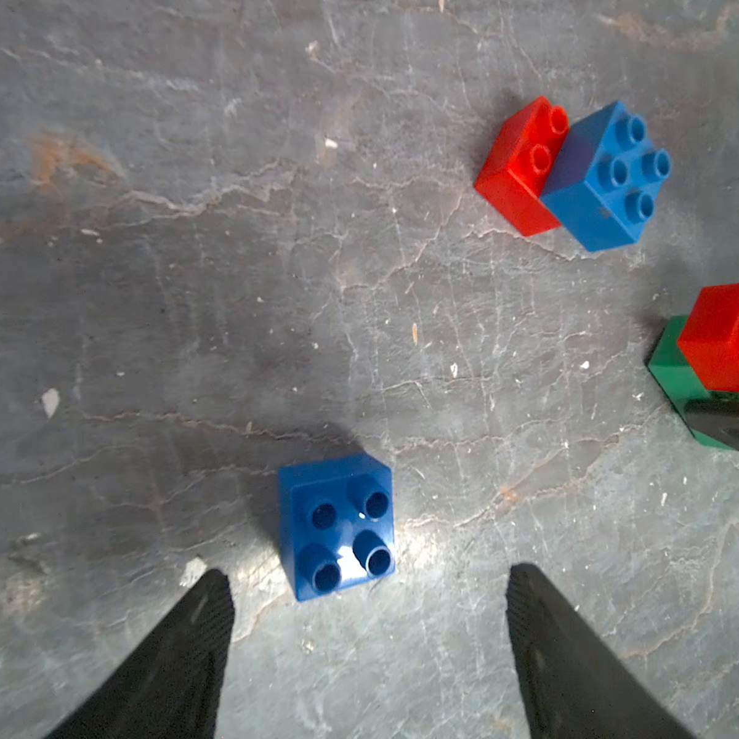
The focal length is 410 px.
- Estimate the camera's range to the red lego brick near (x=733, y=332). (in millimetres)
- I'd estimate 165 mm.
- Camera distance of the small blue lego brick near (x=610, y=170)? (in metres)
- Depth: 0.129 m.
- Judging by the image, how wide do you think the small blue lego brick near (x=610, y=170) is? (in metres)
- The small blue lego brick near (x=610, y=170): about 0.034 m.
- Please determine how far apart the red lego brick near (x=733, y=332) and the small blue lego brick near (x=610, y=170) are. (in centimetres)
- The distance is about 9.1 cm.
